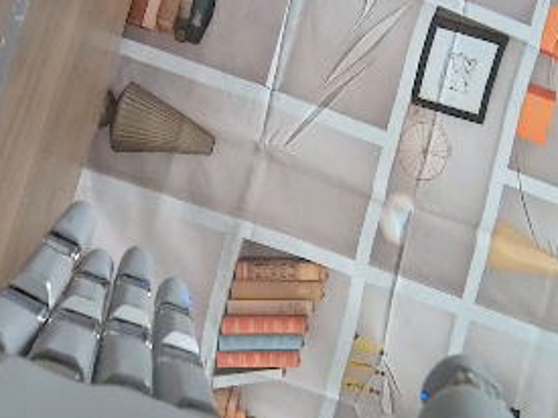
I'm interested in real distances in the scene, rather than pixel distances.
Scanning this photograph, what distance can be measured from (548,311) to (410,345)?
18.3 centimetres

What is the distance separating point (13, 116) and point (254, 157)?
330 mm

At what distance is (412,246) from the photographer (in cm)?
60.5

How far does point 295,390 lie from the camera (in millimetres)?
534

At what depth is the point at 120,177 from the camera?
0.502 m

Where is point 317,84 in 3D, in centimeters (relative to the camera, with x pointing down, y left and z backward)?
(-13.5, -3.8, -59.6)

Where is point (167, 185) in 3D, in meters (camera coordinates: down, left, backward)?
(-0.026, 0.131, -0.518)

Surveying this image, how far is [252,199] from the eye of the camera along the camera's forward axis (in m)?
0.549

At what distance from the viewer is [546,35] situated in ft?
2.295

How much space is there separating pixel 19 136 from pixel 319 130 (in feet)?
1.257

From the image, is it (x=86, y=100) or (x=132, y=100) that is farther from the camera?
(x=132, y=100)

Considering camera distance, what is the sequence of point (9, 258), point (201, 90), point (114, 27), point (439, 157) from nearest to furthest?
1. point (9, 258)
2. point (114, 27)
3. point (201, 90)
4. point (439, 157)

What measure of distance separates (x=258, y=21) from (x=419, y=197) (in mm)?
276

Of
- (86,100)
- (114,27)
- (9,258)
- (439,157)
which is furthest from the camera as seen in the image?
(439,157)

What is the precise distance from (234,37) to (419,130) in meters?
0.248

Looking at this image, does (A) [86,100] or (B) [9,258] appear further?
(A) [86,100]

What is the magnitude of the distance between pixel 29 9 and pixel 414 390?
54.7cm

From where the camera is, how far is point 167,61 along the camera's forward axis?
0.542 meters

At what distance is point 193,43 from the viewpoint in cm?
55.6

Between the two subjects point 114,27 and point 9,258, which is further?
point 114,27

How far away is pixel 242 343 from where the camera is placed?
1.705 ft

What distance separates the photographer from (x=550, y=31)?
2.303 ft

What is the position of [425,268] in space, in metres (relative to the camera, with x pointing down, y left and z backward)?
(0.071, -0.168, -0.605)
